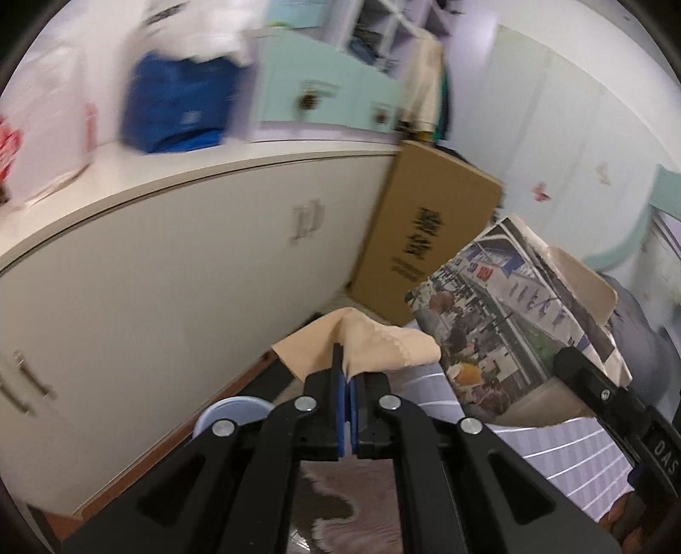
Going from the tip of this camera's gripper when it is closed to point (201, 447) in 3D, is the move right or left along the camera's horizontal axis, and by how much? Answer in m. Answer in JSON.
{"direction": "left", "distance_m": 0.039}

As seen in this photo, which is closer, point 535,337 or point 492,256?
point 535,337

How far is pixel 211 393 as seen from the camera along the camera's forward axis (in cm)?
72.8

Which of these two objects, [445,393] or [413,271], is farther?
[413,271]

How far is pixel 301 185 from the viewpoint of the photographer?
601 millimetres

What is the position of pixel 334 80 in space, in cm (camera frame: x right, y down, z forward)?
(-2.3, -57.5, 57.1)

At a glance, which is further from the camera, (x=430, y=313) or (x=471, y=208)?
(x=471, y=208)

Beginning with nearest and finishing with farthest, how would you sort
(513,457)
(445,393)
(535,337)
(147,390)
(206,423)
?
(513,457) < (535,337) < (445,393) < (147,390) < (206,423)

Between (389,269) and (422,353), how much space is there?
1.11 meters

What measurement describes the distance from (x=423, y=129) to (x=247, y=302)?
3.367ft

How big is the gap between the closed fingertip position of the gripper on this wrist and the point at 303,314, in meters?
0.96

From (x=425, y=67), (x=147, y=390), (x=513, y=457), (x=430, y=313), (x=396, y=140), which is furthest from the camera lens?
(x=396, y=140)

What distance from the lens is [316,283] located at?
101.7cm

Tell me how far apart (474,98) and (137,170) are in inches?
65.49

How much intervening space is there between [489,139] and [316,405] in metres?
1.73

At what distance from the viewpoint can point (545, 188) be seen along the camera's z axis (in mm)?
1168

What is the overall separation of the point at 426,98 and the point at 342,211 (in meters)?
0.69

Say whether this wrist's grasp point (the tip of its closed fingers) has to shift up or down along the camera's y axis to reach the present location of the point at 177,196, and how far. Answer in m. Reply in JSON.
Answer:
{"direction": "up", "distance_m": 0.173}

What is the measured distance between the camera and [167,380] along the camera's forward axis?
1.671 ft

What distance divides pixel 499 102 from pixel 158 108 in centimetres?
167.8

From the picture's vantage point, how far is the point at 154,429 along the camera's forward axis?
52.0cm

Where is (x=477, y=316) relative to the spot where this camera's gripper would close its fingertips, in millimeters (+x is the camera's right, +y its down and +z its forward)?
(87, -14, 22)

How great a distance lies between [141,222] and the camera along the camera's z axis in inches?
11.66

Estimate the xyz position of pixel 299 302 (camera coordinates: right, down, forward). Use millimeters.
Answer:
(-162, 67, 976)

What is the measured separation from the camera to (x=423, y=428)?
0.212ft

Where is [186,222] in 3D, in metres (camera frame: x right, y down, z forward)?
(-0.265, -0.106, 0.377)

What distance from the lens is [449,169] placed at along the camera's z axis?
863 mm
